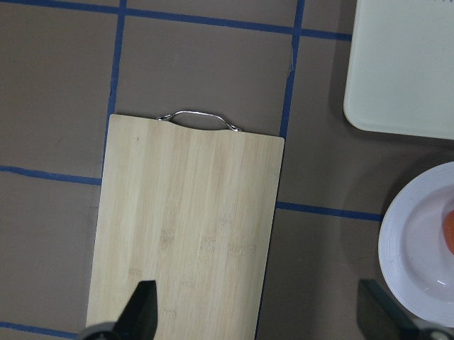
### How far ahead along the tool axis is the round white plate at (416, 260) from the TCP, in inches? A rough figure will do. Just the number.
11

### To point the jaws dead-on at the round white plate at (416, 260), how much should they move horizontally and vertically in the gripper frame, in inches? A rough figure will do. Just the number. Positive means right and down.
(10, 4)

